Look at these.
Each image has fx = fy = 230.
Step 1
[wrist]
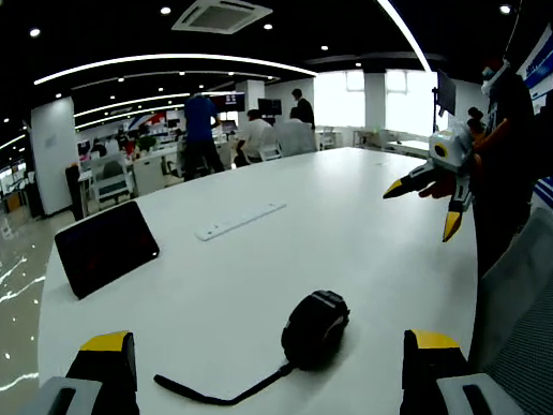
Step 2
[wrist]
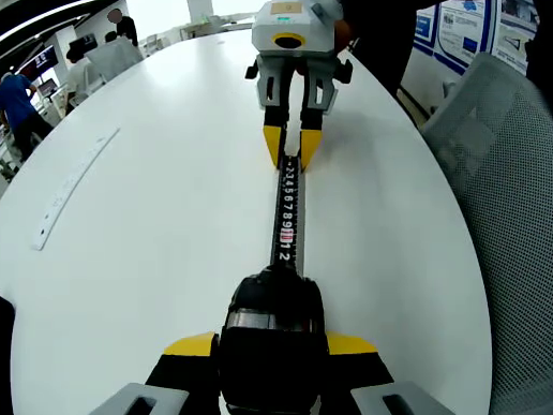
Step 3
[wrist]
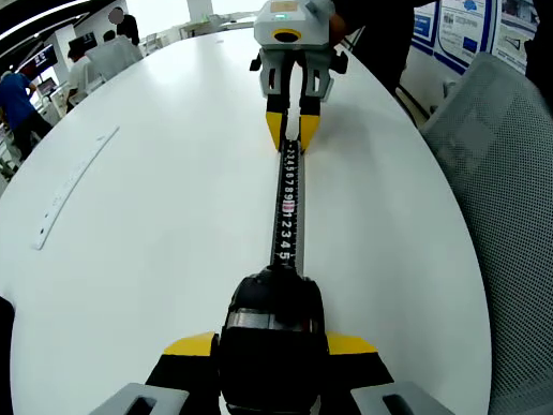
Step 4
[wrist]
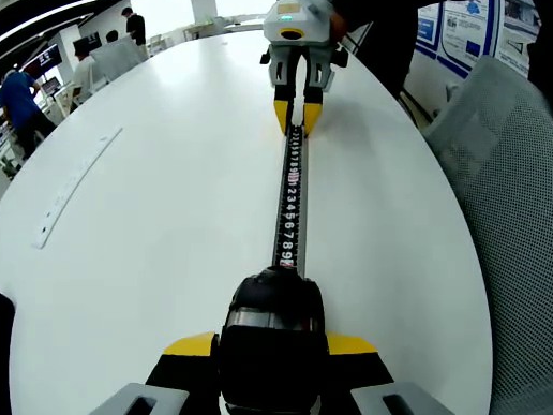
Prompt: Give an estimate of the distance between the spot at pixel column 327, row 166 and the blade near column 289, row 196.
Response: 0.07 meters

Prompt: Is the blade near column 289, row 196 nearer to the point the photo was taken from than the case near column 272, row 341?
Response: no

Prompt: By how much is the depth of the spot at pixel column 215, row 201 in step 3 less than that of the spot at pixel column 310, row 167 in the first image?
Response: 0.98 meters

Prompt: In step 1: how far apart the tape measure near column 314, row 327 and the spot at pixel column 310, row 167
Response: 1.08 meters

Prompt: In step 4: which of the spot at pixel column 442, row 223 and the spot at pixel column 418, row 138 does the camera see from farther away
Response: the spot at pixel column 418, row 138

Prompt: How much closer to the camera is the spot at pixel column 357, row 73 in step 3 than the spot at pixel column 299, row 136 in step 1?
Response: 1.34 meters

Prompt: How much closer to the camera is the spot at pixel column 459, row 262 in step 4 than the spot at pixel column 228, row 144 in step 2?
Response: 0.12 meters

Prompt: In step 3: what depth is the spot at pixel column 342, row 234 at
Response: 0.20 meters

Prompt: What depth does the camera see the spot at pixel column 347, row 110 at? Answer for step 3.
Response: 0.35 meters

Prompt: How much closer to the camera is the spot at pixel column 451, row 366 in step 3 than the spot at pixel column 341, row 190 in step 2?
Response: 0.12 meters

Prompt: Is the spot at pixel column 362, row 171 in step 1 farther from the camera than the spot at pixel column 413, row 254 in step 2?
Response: yes

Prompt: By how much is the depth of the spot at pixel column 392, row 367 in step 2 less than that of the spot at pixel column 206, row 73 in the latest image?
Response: 0.44 meters

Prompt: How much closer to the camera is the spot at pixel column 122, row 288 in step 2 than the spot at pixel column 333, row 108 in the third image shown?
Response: 0.18 meters

